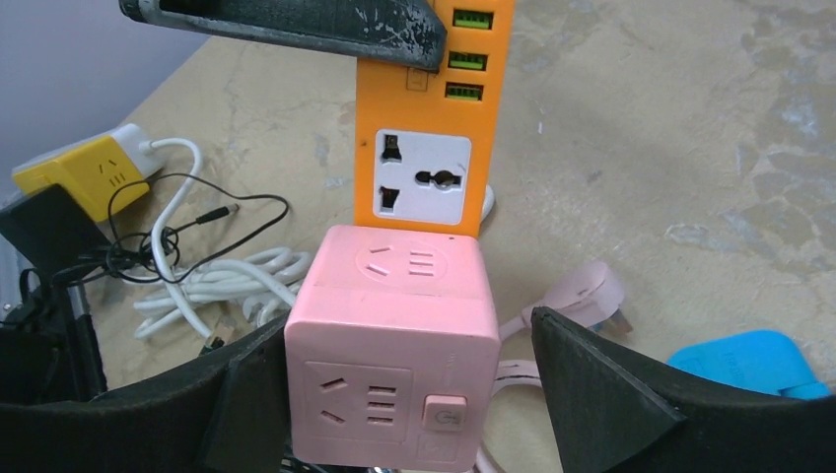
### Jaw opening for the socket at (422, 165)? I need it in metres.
approximately 0.032 metres

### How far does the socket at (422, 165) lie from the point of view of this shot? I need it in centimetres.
approximately 14.8 centimetres

